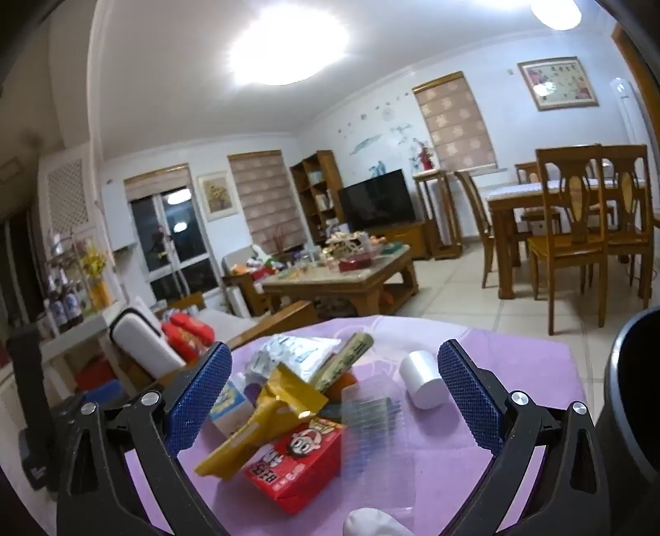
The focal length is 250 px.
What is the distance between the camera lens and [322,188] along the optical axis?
14.065 ft

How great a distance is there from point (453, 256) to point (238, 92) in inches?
134.97

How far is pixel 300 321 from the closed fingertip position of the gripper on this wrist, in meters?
1.039

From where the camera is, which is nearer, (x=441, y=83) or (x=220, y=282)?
(x=441, y=83)

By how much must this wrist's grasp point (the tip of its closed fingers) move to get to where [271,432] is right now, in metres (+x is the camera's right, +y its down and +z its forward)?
(-0.053, 0.098, 0.057)

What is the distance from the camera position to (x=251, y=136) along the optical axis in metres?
3.929

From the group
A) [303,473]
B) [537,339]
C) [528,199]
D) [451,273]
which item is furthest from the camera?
[451,273]

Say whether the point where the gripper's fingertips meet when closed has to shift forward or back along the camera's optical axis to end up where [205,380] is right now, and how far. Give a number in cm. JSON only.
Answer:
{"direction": "back", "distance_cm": 4.6}

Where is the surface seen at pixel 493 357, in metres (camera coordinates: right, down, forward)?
(0.185, 0.092, 0.240)

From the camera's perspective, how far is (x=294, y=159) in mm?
4580

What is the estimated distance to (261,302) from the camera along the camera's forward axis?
10.096 ft

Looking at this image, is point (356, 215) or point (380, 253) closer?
point (380, 253)

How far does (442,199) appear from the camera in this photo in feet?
9.699

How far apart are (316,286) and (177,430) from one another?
1.998 meters

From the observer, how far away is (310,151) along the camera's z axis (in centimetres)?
446.6

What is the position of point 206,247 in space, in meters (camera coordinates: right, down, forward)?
(-1.886, -0.440, 3.510)

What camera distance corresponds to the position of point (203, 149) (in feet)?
11.018

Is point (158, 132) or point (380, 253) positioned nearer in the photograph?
point (380, 253)

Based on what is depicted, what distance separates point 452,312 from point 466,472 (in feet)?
6.014

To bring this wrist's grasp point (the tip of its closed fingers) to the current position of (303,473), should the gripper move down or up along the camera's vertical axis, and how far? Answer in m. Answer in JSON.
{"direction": "down", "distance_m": 0.113}

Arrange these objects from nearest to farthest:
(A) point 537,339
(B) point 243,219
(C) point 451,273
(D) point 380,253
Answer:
(A) point 537,339 < (D) point 380,253 < (C) point 451,273 < (B) point 243,219

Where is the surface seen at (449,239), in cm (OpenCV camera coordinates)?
(157.6, -49.9, 317.2)

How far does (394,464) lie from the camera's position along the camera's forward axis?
0.557 feet

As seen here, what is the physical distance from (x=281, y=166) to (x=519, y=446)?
490.8cm

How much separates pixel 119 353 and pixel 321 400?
3.348 ft

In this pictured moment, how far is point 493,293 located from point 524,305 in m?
0.355

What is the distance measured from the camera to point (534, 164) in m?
2.074
